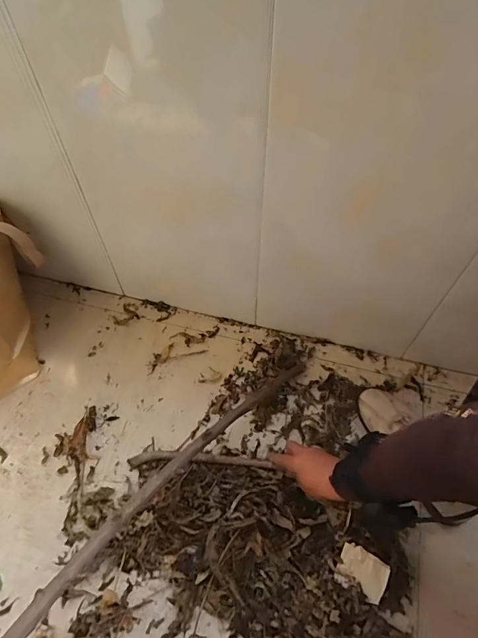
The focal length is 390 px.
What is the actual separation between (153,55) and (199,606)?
1.46 meters

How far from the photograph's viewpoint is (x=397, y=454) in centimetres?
41.1

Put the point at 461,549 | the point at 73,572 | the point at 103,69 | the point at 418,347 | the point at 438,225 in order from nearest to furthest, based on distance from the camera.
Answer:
the point at 73,572 < the point at 438,225 < the point at 461,549 < the point at 418,347 < the point at 103,69

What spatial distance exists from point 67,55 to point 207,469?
4.968 ft

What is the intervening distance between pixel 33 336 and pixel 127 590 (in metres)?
0.51

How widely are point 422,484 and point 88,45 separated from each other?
63.71 inches

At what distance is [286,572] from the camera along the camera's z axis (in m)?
0.57

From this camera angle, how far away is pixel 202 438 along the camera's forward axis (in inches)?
23.69

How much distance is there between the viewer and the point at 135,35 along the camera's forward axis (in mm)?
1245

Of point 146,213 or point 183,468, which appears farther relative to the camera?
point 146,213

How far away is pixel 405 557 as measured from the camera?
0.59 meters

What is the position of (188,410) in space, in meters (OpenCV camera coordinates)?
(-0.094, 0.170, 0.734)

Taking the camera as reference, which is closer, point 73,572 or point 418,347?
point 73,572

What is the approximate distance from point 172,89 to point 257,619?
4.880 feet

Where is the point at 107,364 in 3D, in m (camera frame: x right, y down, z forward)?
(-0.264, 0.091, 0.789)

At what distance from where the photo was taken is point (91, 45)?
1.35 m

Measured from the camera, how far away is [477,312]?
2.054ft

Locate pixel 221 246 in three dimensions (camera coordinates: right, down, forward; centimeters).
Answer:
(-3.1, -12.9, 70.4)

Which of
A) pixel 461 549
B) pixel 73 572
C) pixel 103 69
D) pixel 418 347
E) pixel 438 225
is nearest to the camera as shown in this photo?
pixel 73 572

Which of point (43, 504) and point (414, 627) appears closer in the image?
point (414, 627)

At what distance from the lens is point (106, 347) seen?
31.96 inches

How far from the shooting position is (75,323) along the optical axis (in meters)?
0.85

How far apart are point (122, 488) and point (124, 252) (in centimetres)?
42.9
